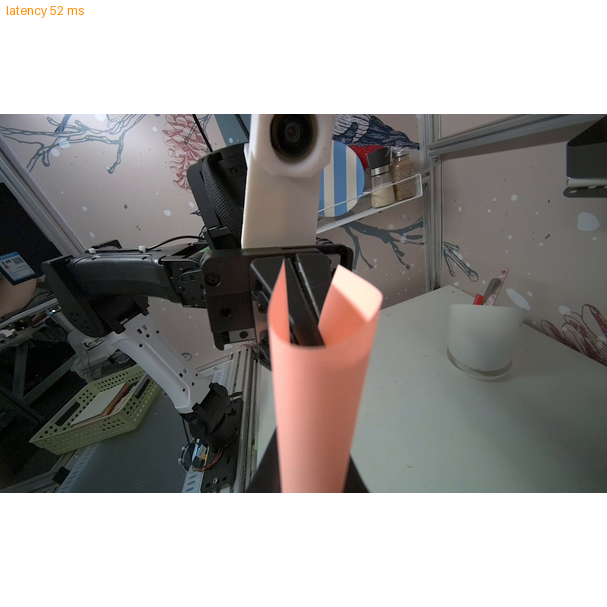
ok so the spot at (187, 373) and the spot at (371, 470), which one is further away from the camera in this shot spot at (187, 373)
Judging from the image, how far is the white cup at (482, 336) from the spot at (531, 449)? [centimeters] 17.2
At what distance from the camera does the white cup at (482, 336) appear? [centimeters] 40.2
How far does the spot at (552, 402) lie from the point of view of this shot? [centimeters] 38.1
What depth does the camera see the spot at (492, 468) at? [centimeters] 33.5
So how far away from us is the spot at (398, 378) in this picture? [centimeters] 51.1
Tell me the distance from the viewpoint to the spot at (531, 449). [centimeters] 33.8
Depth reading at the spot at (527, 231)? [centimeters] 48.3
